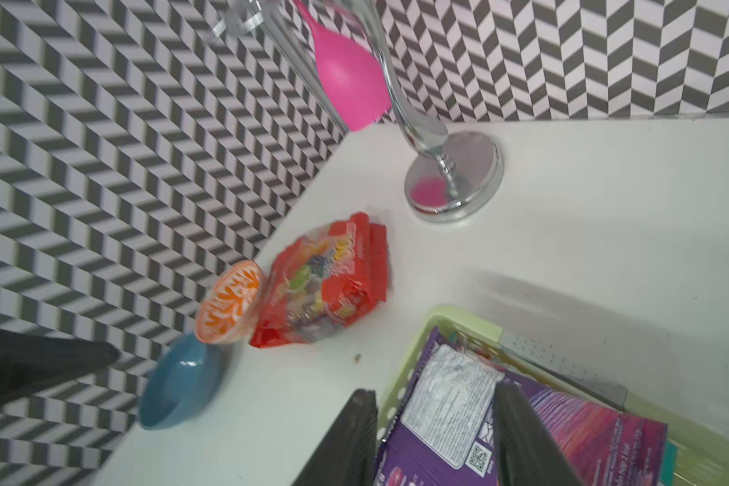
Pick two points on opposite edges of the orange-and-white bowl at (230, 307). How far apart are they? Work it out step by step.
Actual span: about 11.9 cm
Opposite edges: (221, 344), (238, 262)
Span in pixels = sqrt((238 - 221)^2 + (344 - 262)^2) = 84 px
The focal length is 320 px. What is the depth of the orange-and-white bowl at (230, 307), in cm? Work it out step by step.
Depth = focal length * actual span / span in pixels = 320 * 11.9 / 84 = 45.3 cm
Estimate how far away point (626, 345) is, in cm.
26.8
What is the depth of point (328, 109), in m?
0.700
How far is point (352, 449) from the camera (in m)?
0.068
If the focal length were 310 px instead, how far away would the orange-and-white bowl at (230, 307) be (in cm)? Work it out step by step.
Depth = focal length * actual span / span in pixels = 310 * 11.9 / 84 = 43.9 cm
